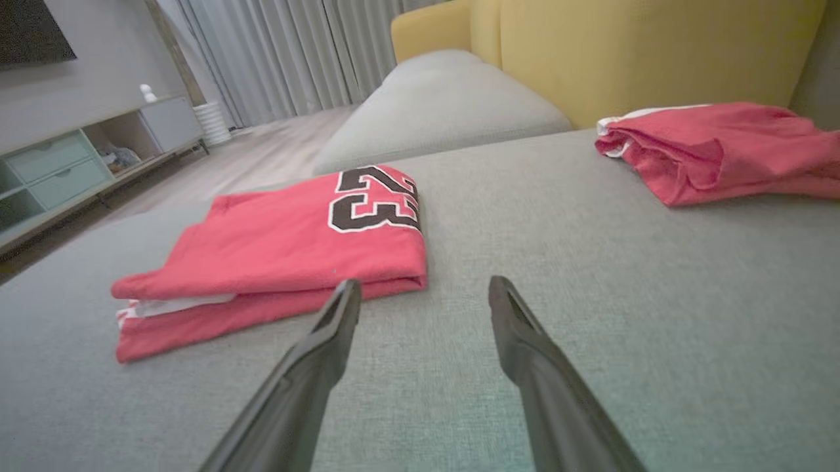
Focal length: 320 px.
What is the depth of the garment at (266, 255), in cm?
21.2
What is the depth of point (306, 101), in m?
3.461
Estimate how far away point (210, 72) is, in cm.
331.5
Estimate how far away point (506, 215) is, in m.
0.257
